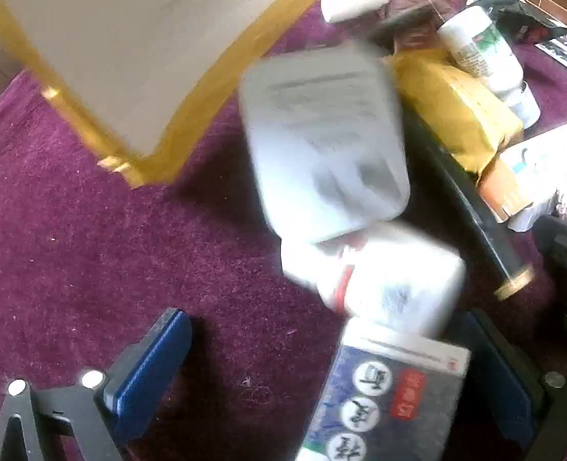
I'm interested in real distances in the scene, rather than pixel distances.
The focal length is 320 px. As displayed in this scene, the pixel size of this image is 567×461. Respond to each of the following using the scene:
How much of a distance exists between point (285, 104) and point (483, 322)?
0.315 feet

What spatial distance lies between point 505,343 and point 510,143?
0.100m

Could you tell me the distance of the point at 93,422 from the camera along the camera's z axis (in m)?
0.053

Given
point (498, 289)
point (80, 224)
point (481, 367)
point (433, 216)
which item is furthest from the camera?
point (80, 224)

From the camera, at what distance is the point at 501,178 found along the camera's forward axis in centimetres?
11.2

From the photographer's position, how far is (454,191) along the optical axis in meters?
0.112

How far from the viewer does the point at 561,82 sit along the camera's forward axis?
0.595 ft

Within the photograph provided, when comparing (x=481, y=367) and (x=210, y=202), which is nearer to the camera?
(x=481, y=367)

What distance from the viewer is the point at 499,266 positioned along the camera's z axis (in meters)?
0.098

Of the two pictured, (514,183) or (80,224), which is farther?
(80,224)

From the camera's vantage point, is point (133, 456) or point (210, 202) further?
point (210, 202)

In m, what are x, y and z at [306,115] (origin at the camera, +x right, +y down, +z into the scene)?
(0.006, -0.034, 0.089)

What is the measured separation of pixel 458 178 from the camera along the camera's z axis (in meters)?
0.113

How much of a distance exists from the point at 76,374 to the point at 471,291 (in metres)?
0.170

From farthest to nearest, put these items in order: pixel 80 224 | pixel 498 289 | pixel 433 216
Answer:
pixel 80 224 → pixel 433 216 → pixel 498 289

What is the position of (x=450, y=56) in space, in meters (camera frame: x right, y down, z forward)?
(0.089, -0.096, 0.135)

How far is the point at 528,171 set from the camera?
111 mm

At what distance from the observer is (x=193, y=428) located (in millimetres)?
92

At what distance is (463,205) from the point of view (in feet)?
0.358

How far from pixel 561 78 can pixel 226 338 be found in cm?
35.1

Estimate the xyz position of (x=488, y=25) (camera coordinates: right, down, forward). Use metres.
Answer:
(0.105, -0.110, 0.112)

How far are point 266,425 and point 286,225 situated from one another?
0.222 ft

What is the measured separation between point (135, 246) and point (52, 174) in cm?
11.3
